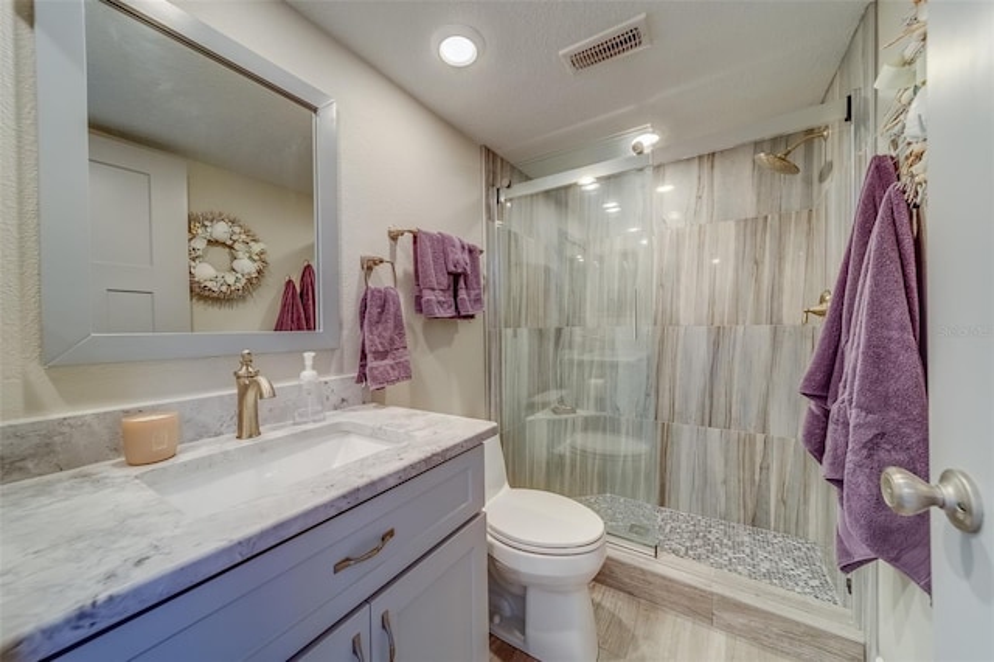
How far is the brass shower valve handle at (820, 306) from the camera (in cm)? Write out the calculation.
Endpoints: (831, 292), (802, 321)
Actual span ≈ 18.4 cm
Span in pixels = √((831 - 802)² + (321 - 292)²) = 41 px
Focal length ≈ 360 px
Distance = focal length · actual span / span in pixels = 360 · 18.4 / 41 = 161.6 cm
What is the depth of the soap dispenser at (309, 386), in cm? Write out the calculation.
Endpoints: (310, 351), (309, 421)
Actual span ≈ 21.1 cm
Span in pixels = √((310 - 309)² + (421 - 351)²) = 70 px
Distance = focal length · actual span / span in pixels = 360 · 21.1 / 70 = 108.5 cm
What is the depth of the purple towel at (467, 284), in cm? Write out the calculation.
Endpoints: (469, 242), (469, 318)
Actual span ≈ 36.5 cm
Span in pixels = 318 - 242 = 76 px
Distance = focal length · actual span / span in pixels = 360 · 36.5 / 76 = 172.9 cm
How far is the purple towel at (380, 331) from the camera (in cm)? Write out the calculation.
Endpoints: (387, 286), (383, 388)
Actual span ≈ 36.6 cm
Span in pixels = √((387 - 383)² + (388 - 286)²) = 102 px
Distance = focal length · actual span / span in pixels = 360 · 36.6 / 102 = 129.2 cm
